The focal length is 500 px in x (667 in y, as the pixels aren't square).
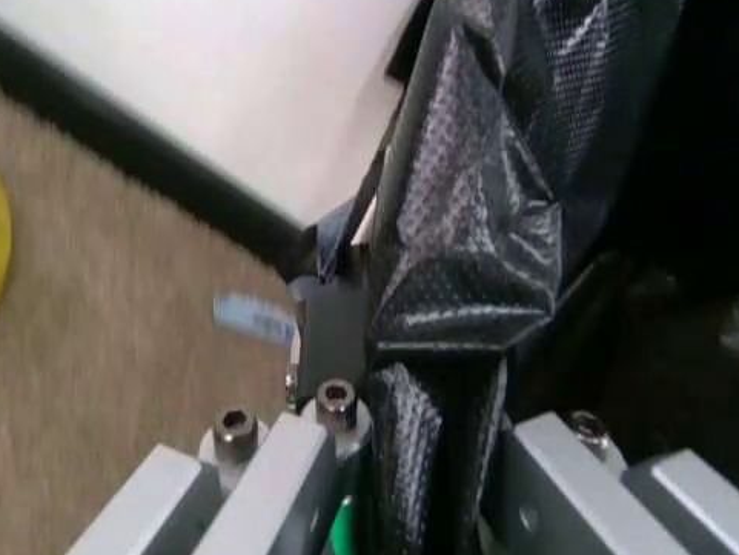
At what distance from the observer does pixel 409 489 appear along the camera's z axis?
0.089 metres

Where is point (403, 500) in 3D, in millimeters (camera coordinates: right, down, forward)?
(6, 30, 89)

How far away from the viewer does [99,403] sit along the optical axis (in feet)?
1.117

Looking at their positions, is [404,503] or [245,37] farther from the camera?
[245,37]

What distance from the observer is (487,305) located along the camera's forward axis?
0.091m

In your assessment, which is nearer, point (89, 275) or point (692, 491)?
point (692, 491)

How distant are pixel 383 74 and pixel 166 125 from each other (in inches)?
6.99

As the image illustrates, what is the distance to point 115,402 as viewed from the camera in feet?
1.142

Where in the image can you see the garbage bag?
(490,212)

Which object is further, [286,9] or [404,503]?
[286,9]

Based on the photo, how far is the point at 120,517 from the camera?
0.226 feet

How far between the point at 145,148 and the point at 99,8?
0.293 feet

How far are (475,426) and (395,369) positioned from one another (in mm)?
16

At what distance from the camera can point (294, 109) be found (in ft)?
1.269

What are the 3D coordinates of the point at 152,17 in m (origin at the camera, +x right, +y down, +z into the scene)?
(-0.152, -0.137, 0.339)

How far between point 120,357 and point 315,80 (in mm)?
215

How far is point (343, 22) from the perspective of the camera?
1.127ft

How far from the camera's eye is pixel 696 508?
0.076 meters
